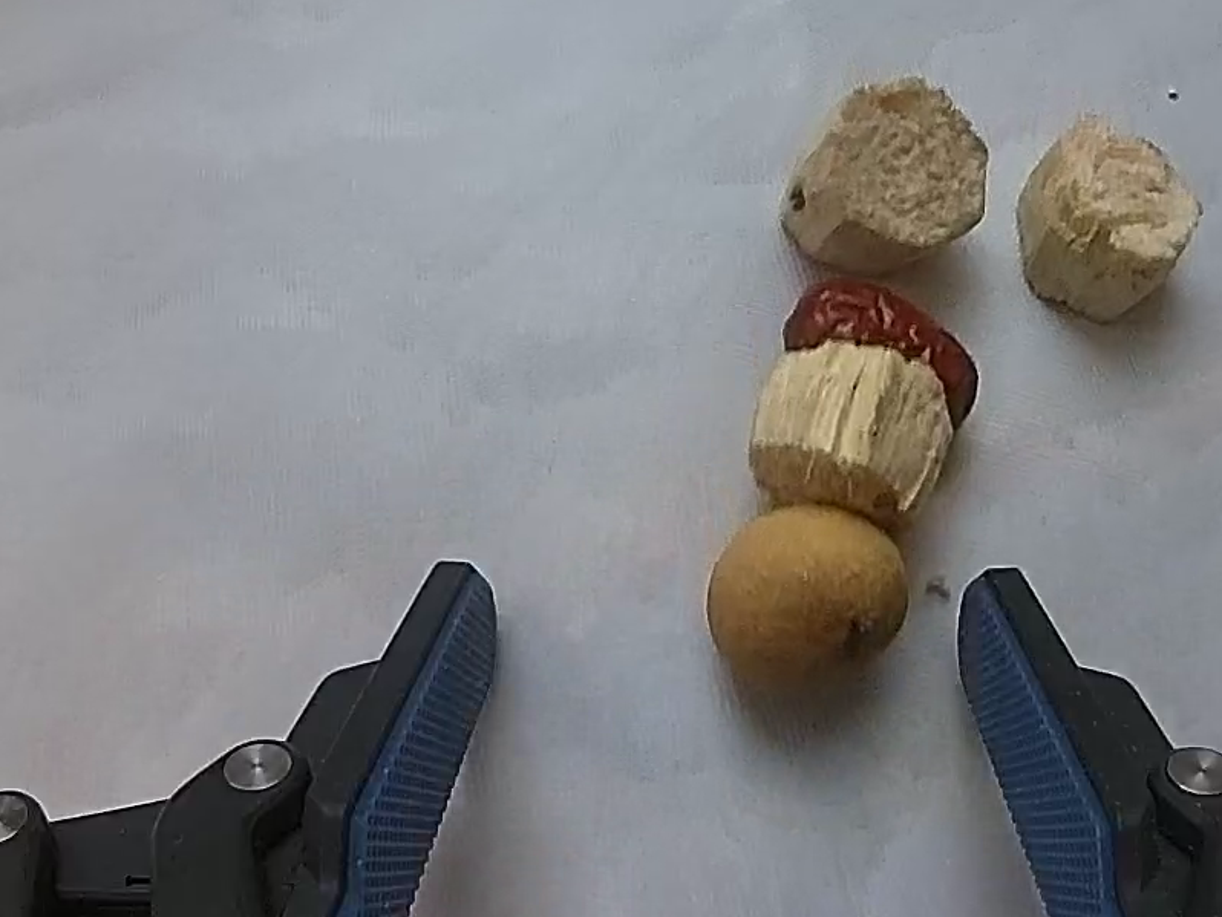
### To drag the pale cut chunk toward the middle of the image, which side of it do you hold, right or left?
left

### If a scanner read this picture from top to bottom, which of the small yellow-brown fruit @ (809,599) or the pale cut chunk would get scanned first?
the pale cut chunk

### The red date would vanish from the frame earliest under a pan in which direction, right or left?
left

